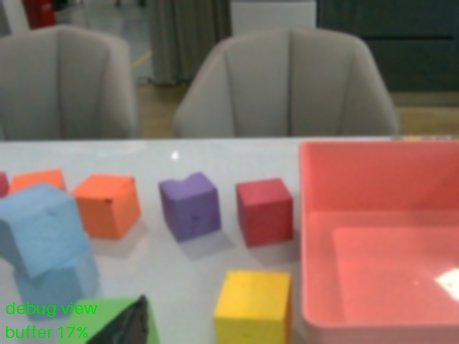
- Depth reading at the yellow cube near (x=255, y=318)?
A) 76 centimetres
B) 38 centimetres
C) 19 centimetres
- B) 38 centimetres
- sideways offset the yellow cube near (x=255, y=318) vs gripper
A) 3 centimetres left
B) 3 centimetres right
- A) 3 centimetres left
